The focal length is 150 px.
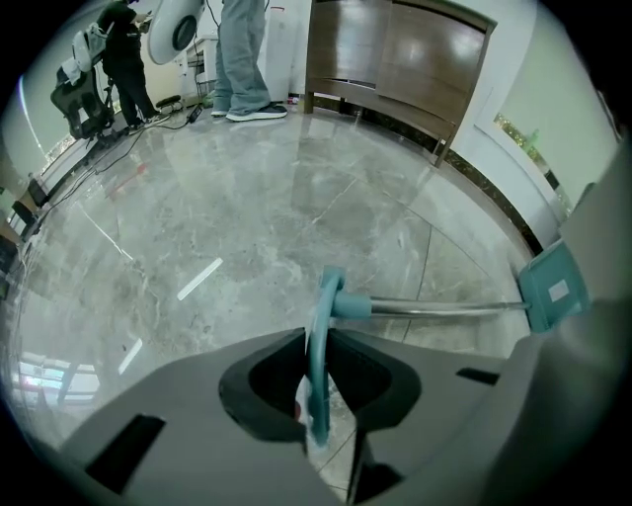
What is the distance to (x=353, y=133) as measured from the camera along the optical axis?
526 millimetres

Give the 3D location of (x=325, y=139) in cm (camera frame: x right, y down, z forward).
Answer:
(3.2, -37.8, 41.4)

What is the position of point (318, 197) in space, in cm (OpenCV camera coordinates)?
(0.5, -9.6, 23.6)

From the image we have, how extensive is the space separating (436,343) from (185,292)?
0.301 m

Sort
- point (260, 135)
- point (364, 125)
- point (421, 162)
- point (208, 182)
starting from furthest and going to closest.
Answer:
1. point (364, 125)
2. point (421, 162)
3. point (260, 135)
4. point (208, 182)

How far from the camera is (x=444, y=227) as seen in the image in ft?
0.867

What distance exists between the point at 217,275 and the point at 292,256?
87mm

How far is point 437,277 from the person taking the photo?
189 millimetres

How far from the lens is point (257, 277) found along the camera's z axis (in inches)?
5.98

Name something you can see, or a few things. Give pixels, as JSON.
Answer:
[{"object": "pan", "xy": [550, 290]}]

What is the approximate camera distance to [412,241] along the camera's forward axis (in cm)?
21.9

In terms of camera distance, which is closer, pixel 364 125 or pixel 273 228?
pixel 273 228

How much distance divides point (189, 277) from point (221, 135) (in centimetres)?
51.4

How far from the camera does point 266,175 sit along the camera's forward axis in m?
0.253

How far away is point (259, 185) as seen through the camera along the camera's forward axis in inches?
9.21

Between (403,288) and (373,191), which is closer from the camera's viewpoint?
(403,288)

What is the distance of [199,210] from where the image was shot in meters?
0.189

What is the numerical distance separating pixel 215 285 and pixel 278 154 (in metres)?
0.320
